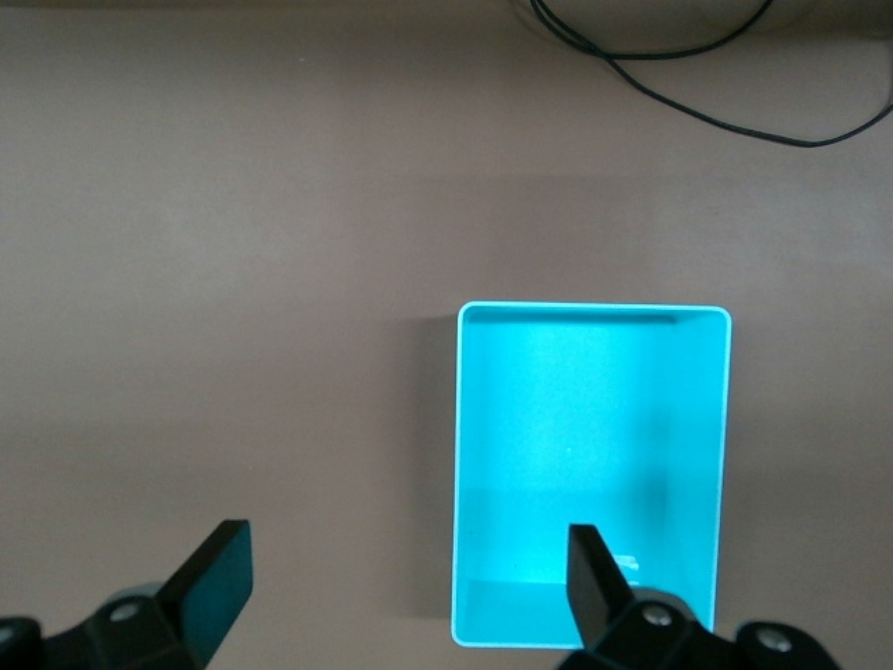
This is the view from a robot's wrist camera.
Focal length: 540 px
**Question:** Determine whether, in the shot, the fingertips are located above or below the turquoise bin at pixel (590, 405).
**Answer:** The fingertips appear below the turquoise bin at pixel (590, 405) in the shot.

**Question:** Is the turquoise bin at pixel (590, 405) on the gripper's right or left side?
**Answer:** Pretty sure it's right.

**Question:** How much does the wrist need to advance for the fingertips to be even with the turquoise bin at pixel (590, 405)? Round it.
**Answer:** Close to 0.41 m.

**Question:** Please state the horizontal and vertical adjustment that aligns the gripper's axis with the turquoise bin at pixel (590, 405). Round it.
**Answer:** Go 0.17 m to the right and 0.06 m down.

